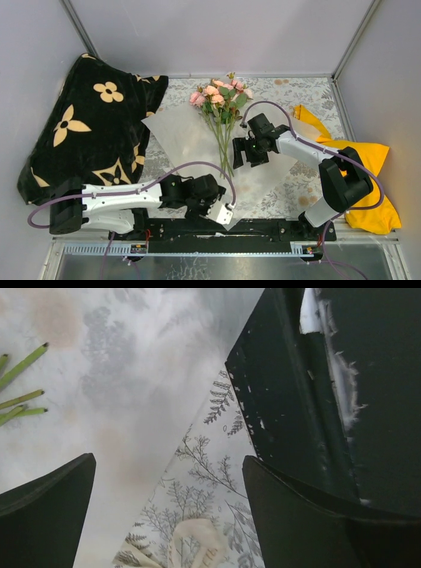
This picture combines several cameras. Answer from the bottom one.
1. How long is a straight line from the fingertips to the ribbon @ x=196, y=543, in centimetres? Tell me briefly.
Distance from the claw tips to the ribbon @ x=196, y=543 is estimated at 14.6 cm.
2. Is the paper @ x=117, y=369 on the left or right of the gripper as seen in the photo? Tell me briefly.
From the hand's current position, the paper @ x=117, y=369 is to the left.
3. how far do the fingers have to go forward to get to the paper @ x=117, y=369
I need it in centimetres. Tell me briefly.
The paper @ x=117, y=369 lies ahead of the gripper tips, along the gripper axis, by 8.0 cm.
